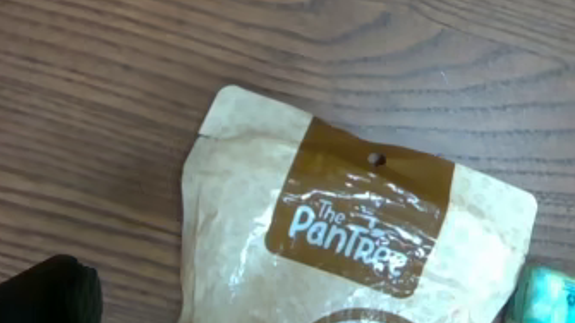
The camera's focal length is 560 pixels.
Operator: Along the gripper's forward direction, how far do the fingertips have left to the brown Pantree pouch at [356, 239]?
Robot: 10.9 centimeters
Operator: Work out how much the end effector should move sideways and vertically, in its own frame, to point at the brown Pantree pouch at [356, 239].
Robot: left by 0.1 centimeters and down by 8.3 centimeters
